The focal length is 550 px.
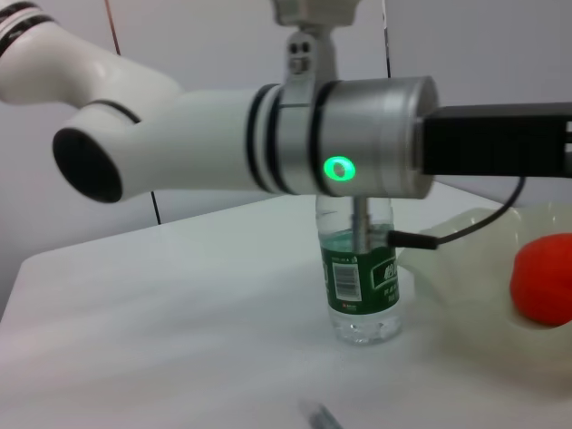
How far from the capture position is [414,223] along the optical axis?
67.6 centimetres

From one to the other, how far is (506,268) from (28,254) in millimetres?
647

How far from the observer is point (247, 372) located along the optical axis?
0.423 m

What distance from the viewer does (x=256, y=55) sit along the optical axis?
820mm

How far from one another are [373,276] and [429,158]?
154 mm

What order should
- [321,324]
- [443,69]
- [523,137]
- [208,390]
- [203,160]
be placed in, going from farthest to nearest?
[443,69]
[321,324]
[208,390]
[203,160]
[523,137]

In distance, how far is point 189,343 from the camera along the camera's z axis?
477 millimetres

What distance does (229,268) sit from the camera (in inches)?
24.58

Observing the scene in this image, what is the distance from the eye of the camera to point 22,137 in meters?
0.761

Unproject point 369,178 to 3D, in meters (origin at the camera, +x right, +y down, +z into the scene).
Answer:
(0.044, -0.019, 0.292)

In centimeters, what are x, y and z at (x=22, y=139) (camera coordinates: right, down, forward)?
(-36.0, -10.3, 76.1)

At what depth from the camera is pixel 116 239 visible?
781 millimetres

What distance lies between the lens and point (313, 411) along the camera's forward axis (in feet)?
1.209

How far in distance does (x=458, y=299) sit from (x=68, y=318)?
0.378 metres

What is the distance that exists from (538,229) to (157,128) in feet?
1.166

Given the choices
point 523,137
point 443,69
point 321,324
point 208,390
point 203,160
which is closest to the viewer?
point 523,137

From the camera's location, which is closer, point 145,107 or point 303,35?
point 303,35

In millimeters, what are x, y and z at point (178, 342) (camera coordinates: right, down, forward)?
(-94, 112, 482)

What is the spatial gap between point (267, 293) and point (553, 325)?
25.7cm

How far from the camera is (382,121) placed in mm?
279

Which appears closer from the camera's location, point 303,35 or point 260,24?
point 303,35

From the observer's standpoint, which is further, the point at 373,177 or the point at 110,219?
the point at 110,219

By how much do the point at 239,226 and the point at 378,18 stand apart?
1.282ft
